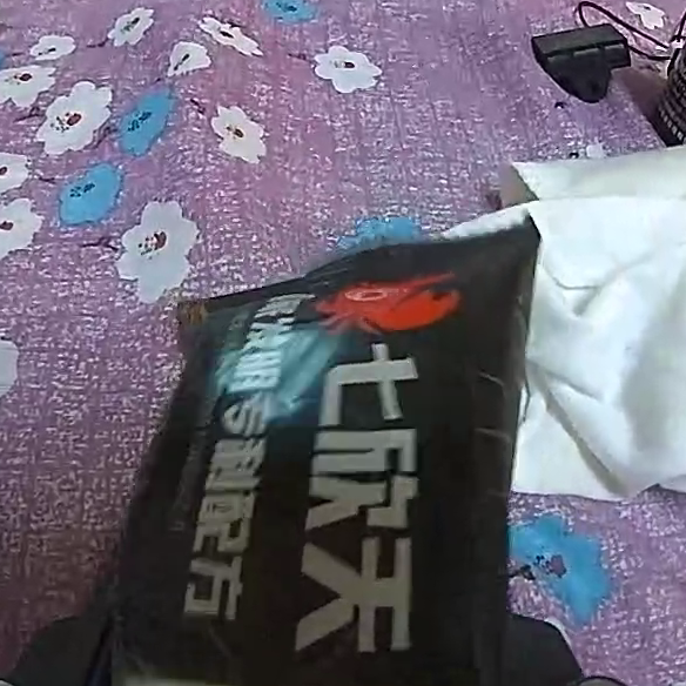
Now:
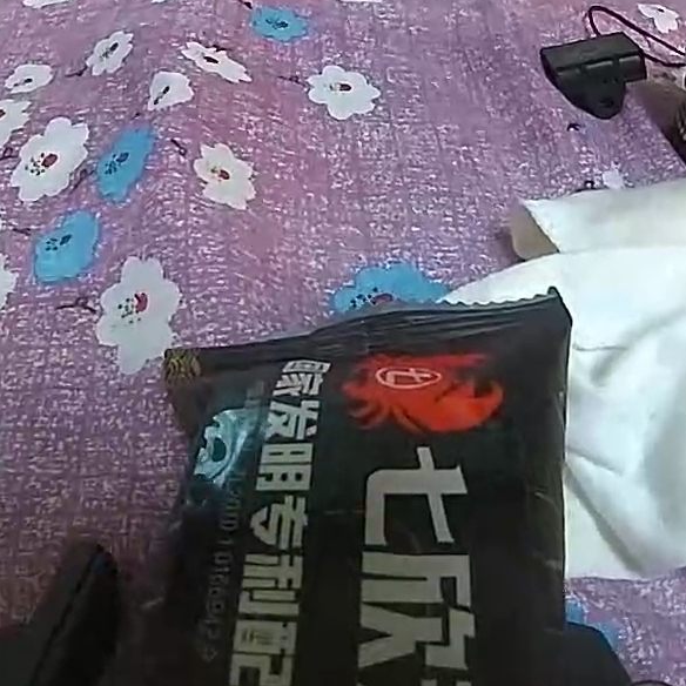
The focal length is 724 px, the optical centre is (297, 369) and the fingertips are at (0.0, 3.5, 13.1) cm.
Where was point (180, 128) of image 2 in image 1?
[198, 90]
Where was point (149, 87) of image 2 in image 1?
[169, 56]
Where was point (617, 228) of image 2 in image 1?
[595, 185]
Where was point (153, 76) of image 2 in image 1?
[173, 46]
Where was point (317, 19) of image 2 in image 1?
[324, 4]
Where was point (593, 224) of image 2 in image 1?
[574, 183]
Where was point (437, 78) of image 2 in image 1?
[435, 59]
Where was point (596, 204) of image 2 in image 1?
[578, 168]
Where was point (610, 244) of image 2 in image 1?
[587, 195]
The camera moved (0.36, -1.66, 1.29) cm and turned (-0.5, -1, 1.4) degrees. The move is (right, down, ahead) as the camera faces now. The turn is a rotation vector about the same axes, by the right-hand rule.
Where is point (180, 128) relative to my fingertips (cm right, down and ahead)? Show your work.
Match in image 1: (198, 90)
Lens distortion: too large to triangulate
Depth by eye ≈ 17.5 cm
Right of the camera ≈ -3.0 cm
Down from the camera ≈ -6.1 cm
From the fingertips = (right, down, depth) - fingertips = (-3.0, -6.1, 17.5) - (0.0, 3.5, 13.1) = (-3.0, -9.6, 4.4) cm
Between the fingers? no
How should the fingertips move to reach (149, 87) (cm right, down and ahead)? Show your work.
Match in image 1: (169, 56)
Lens distortion: too large to triangulate
Depth by eye ≈ 18.7 cm
Right of the camera ≈ -4.1 cm
Down from the camera ≈ -7.8 cm
From the fingertips = (right, down, depth) - fingertips = (-4.1, -7.8, 18.7) - (0.0, 3.5, 13.1) = (-4.1, -11.3, 5.6) cm
Between the fingers? no
